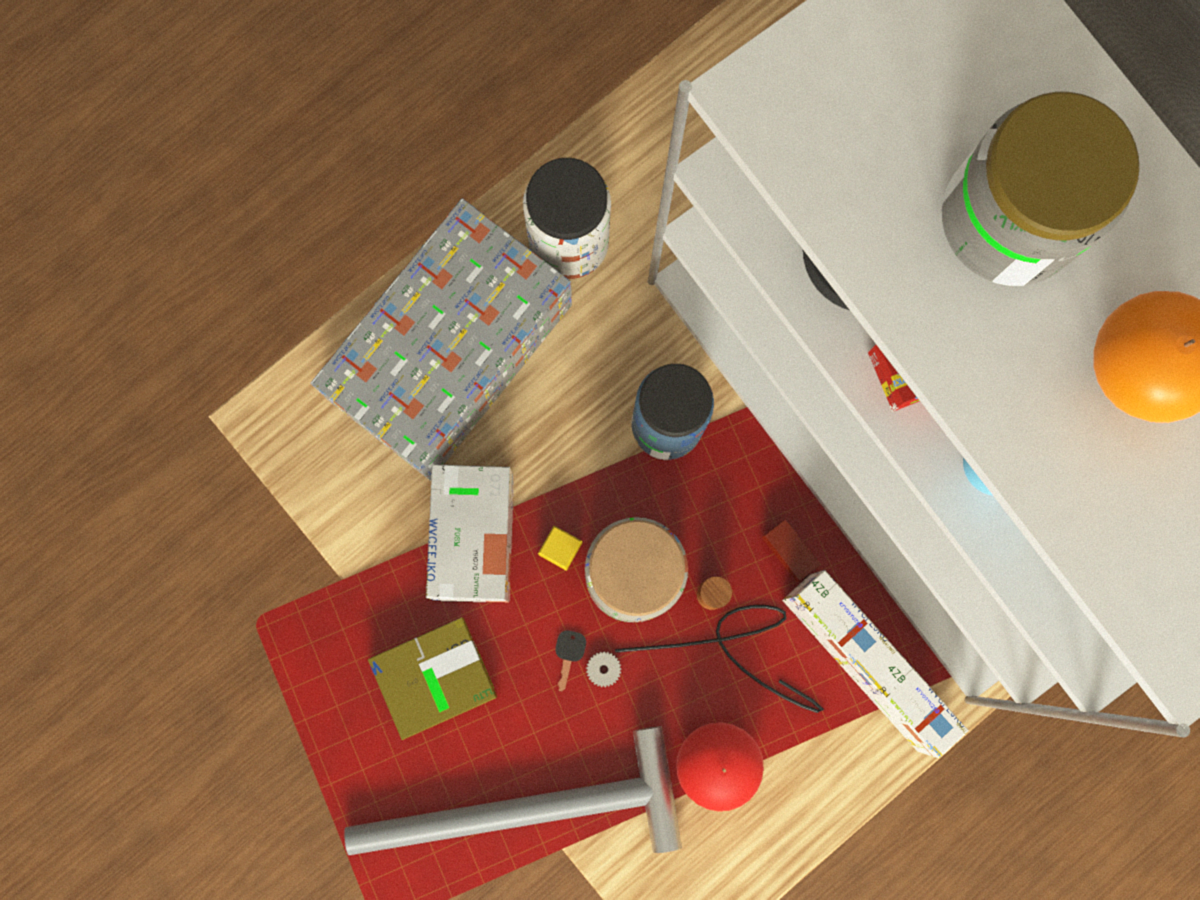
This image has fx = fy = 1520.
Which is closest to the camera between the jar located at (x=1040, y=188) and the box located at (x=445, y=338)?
The jar is closer to the camera.
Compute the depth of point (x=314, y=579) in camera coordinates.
The camera is 7.3 ft from point (x=314, y=579).
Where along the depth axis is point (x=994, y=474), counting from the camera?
Maybe 3.0 ft.
